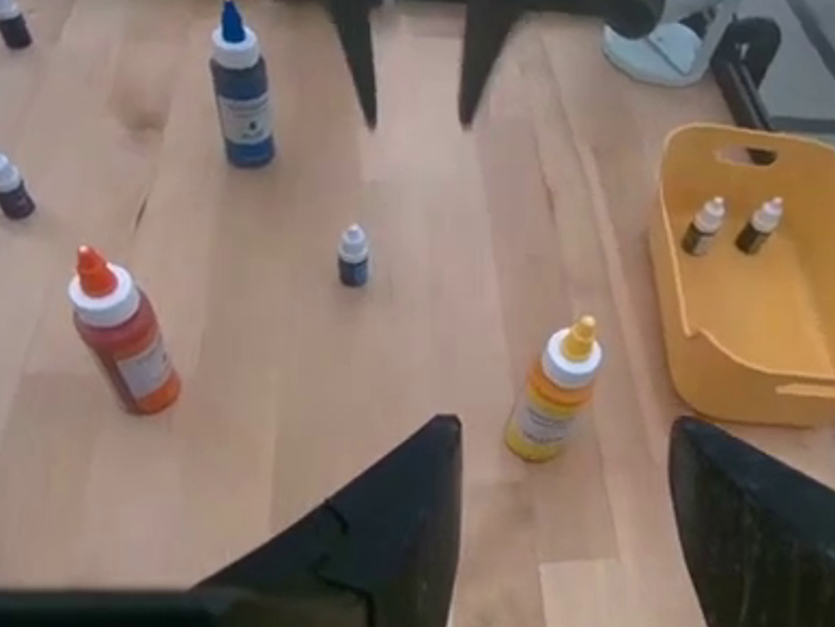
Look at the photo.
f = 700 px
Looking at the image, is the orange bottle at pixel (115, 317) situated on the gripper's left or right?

left

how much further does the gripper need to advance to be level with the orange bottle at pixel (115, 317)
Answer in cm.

20.7 cm

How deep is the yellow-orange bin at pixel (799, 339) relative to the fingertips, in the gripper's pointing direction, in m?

0.364 m

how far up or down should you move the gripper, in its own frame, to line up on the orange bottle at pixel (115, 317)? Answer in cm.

4.9 cm down

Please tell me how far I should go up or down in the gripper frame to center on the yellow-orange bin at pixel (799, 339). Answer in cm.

11.8 cm down

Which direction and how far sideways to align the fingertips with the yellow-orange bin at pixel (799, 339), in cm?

20.7 cm to the right

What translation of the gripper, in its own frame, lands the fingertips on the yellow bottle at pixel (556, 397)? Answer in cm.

2.2 cm to the right / 9.6 cm down / 22.3 cm forward

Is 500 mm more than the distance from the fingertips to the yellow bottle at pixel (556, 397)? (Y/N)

Y

